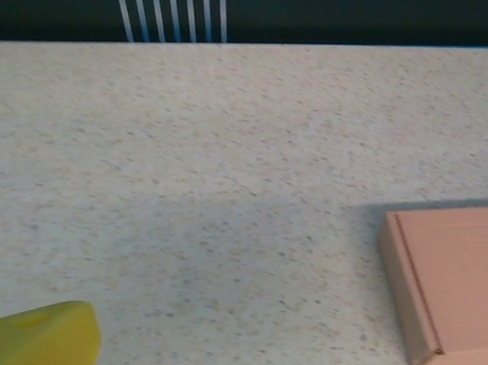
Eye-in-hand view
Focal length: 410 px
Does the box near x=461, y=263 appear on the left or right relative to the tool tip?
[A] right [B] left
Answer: A
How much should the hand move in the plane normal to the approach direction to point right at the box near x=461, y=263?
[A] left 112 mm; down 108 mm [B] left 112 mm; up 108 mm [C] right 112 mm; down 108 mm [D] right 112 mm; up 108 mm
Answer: C
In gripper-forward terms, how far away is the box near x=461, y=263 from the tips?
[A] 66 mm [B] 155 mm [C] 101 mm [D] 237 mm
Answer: B
